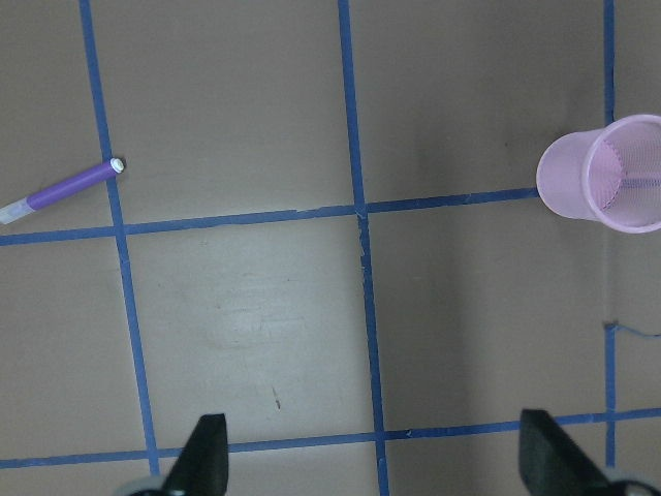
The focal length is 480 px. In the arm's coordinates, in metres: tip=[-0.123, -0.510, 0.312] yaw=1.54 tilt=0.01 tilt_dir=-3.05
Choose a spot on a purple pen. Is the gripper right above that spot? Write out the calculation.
Purple pen: at (108, 169)
Where the gripper would land: (348, 275)
Error right in the picture ≈ -0.225 m
Error up in the picture ≈ 0.109 m
Picture right, in the arm's axes = (cos(yaw), sin(yaw)) = (cos(1.54), sin(1.54)) = (0.031, 1.000)
Picture up, in the arm's axes = (-sin(yaw), cos(yaw)) = (-1.000, 0.031)
Move = error right × picture right + error up × picture up = -0.225 × (0.031, 1.000) + 0.109 × (-1.000, 0.031) = (-0.116, -0.222) m
Goal = tip + move = (-0.123, -0.510) + (-0.116, -0.222) = (-0.239, -0.732) m
Distance to move = √((-0.116)² + (-0.222)²) = 0.250 m
Lined up (within 0.02 m)? 0.250 ≥ 0.02, so no
